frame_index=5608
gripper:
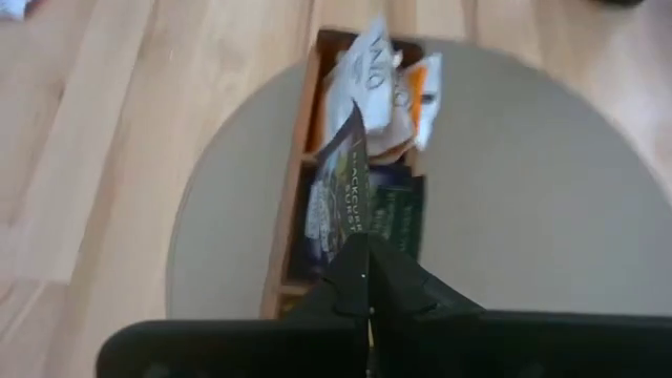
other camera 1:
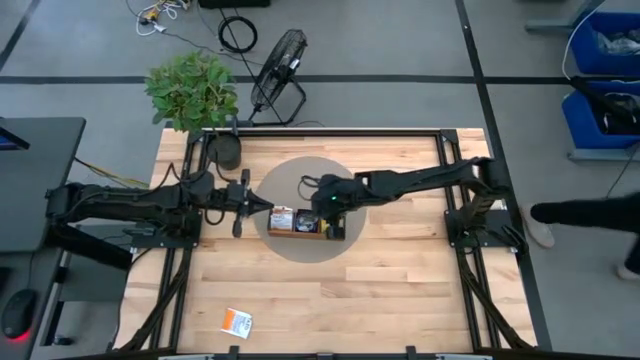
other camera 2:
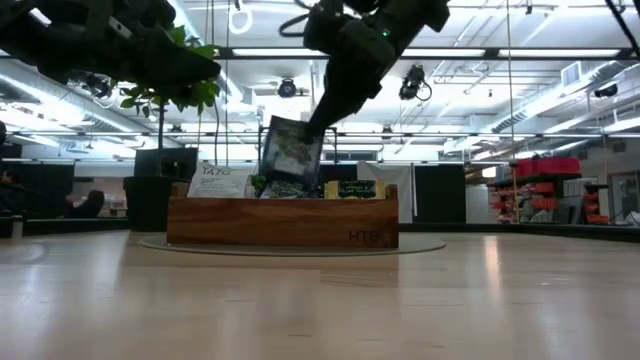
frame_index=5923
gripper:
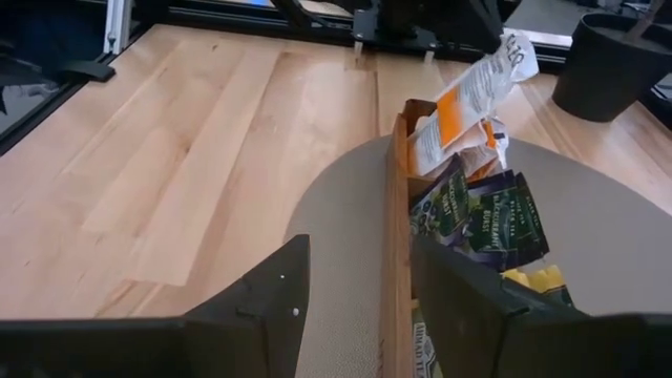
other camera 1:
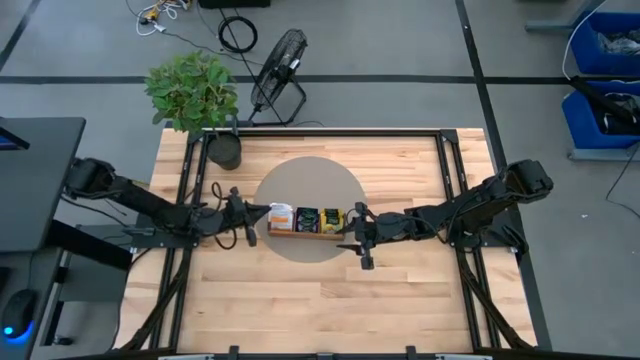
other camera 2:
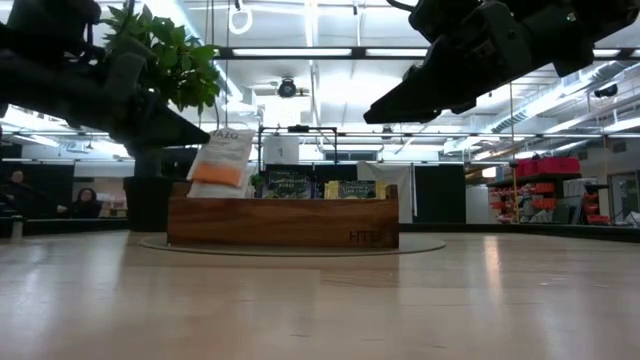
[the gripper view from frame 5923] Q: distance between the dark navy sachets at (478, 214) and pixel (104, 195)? 28.6 centimeters
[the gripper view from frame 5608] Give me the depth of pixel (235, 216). 24.4 centimeters
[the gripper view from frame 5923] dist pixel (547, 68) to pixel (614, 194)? 26.9 centimeters
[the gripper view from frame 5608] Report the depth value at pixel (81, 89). 26.6 centimeters
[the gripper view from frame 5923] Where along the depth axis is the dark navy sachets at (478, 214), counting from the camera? 22.0 centimeters
